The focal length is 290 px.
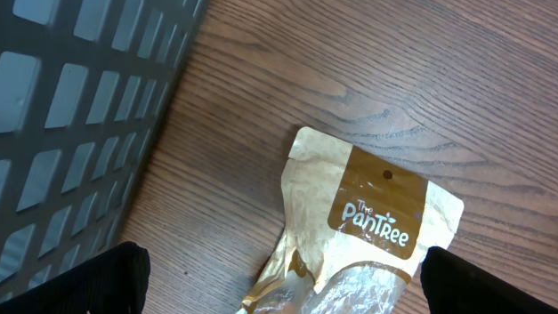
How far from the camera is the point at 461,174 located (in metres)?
0.242

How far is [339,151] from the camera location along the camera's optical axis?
0.728ft

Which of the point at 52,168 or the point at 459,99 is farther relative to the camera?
the point at 459,99

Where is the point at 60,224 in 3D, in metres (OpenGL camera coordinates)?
(-0.111, -0.035, -0.147)

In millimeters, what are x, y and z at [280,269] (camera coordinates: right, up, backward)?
(2, -98, -251)

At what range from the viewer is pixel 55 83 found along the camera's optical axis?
10.1 cm

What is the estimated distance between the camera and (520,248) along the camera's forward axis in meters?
0.246

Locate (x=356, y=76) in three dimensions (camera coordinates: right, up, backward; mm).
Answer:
(64, 66, -238)

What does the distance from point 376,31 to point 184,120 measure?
177mm

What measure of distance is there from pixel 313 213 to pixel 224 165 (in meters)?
0.093

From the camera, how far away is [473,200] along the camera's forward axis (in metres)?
0.244

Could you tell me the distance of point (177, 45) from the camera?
0.629ft

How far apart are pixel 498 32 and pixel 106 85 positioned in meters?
0.277

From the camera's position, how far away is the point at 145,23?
0.459ft

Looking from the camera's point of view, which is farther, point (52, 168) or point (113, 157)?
point (113, 157)

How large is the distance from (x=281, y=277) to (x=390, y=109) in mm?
169

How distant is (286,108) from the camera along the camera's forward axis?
0.246 m

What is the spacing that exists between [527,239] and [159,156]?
13.00 inches

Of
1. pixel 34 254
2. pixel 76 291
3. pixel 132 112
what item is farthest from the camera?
pixel 132 112

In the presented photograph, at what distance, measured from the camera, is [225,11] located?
0.239 m

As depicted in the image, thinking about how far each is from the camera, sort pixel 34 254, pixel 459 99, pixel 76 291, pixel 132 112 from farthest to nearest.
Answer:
pixel 459 99 > pixel 132 112 > pixel 34 254 > pixel 76 291

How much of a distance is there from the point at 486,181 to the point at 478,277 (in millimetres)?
213

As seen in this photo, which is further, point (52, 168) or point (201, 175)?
point (201, 175)
